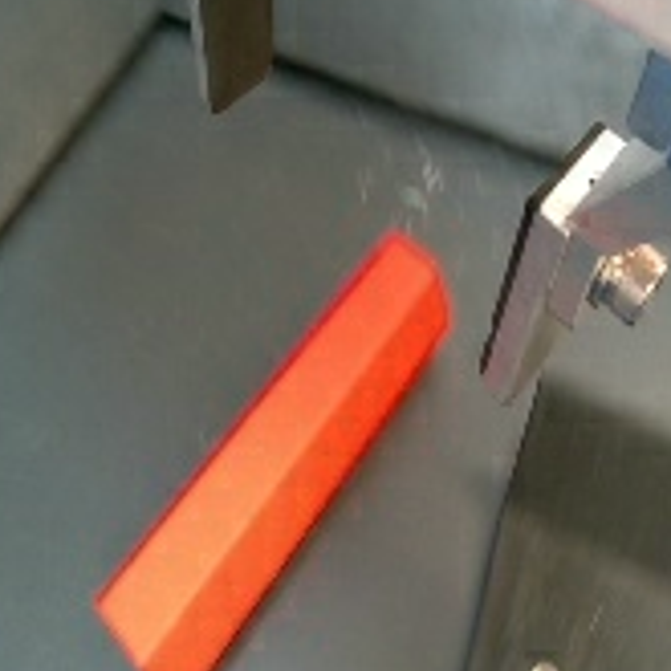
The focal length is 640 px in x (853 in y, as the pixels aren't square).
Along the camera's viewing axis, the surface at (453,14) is 32.6 centimetres out.
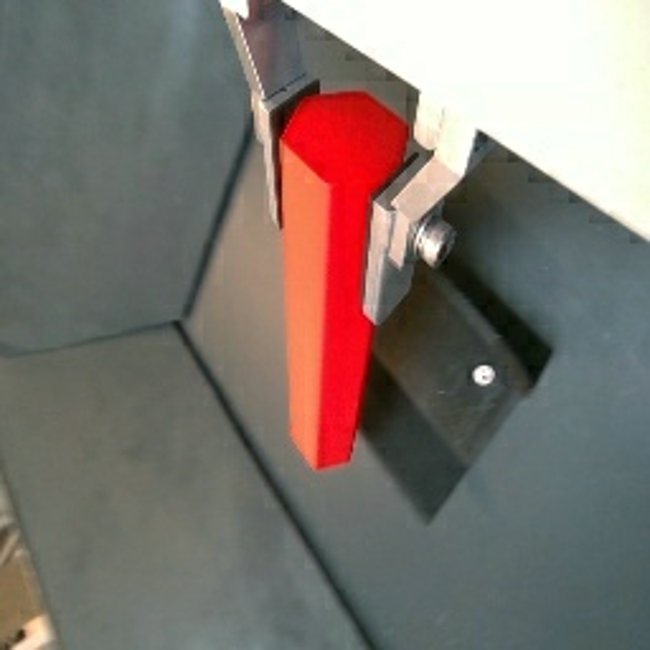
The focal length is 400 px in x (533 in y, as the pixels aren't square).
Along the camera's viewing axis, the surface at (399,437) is 26.9 centimetres out.
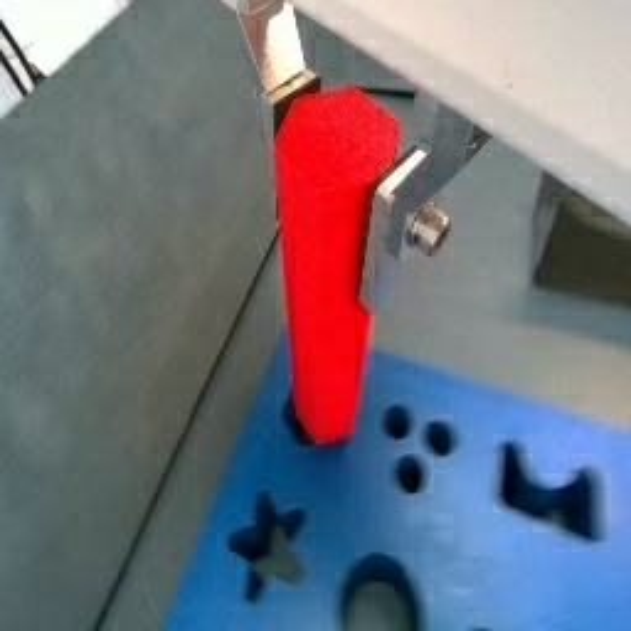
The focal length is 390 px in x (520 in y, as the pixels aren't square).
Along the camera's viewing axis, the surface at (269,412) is 26.0 centimetres out.
